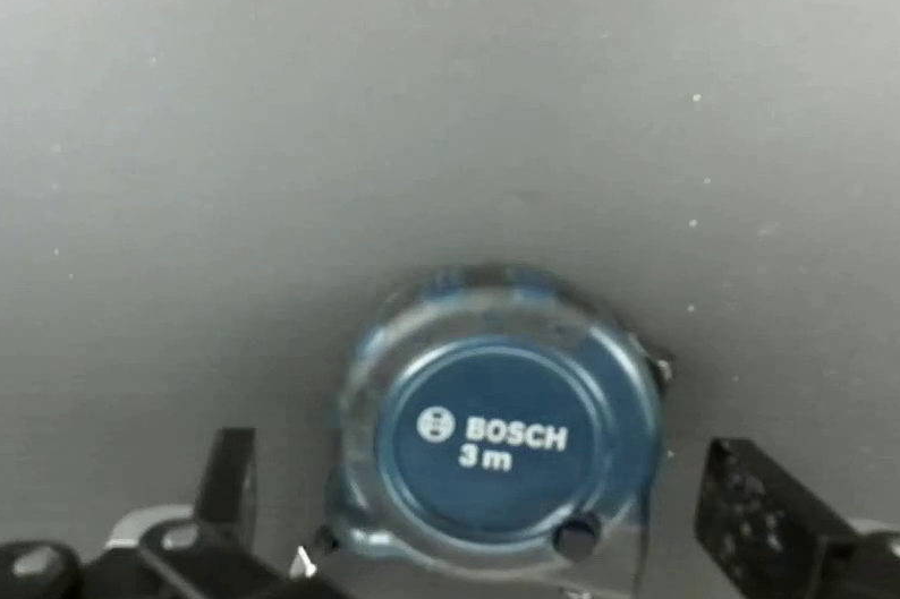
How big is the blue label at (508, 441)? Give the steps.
True size ~ 3.9 cm
Opposite edges: (382, 434), (596, 446)
Size in pixels = sqrt((596 - 382)**2 + (446 - 434)**2) = 214 px
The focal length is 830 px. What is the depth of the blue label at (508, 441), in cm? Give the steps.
Depth = focal length * true size / size in pixels = 830 * 3.9 / 214 = 15.1 cm
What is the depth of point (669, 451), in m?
0.182
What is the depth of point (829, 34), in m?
0.160
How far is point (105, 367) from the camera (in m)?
0.195
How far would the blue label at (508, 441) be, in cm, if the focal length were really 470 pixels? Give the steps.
Depth = focal length * true size / size in pixels = 470 * 3.9 / 214 = 8.6 cm
